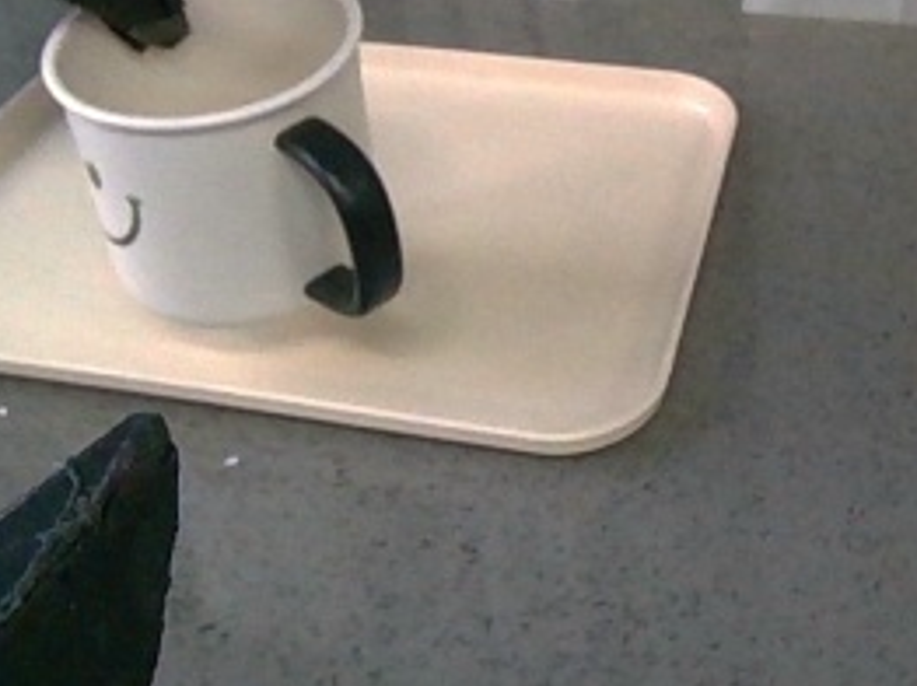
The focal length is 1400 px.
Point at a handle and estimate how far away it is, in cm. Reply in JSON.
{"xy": [355, 288], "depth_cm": 43.1}
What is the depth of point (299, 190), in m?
0.42
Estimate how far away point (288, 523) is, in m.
0.41
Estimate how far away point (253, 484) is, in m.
0.42
